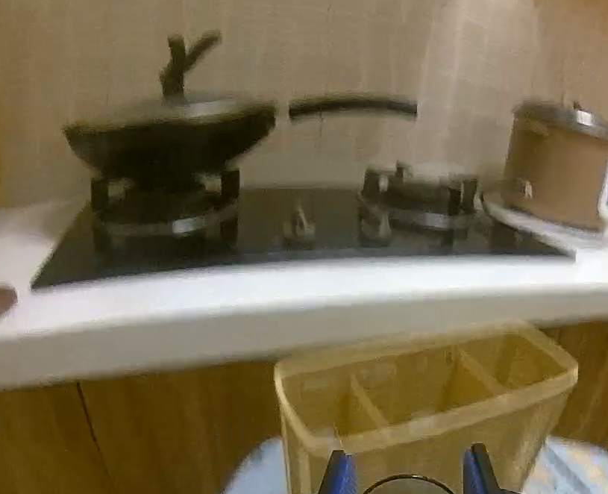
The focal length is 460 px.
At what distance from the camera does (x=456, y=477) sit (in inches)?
9.30

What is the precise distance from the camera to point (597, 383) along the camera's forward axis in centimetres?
62.5

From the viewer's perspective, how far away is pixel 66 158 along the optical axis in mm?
836

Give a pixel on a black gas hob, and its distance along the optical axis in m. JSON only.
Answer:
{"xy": [292, 228], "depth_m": 0.545}

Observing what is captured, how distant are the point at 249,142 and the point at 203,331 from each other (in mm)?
318

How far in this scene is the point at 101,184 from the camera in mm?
632

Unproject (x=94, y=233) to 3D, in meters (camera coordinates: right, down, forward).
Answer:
(-0.289, -0.032, 0.587)

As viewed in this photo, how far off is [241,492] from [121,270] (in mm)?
257

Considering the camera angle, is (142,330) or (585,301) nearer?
(142,330)

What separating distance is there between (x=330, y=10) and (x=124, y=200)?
568 millimetres

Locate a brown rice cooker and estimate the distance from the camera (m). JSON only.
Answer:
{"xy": [564, 165], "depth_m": 0.775}

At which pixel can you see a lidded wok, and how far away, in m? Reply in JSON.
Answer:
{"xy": [172, 131], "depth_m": 0.519}

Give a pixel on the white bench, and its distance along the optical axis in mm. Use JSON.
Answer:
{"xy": [232, 325], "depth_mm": 397}

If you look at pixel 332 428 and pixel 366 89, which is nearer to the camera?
pixel 332 428

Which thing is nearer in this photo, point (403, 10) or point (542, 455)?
point (542, 455)

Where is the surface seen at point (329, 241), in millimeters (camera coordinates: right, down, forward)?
(31, -7, 563)

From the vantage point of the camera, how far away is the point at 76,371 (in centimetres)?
36.7

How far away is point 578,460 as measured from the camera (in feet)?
1.126

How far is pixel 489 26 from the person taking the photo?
3.183 ft

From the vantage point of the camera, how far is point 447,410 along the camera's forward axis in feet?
0.995

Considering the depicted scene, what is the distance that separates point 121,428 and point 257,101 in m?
0.418
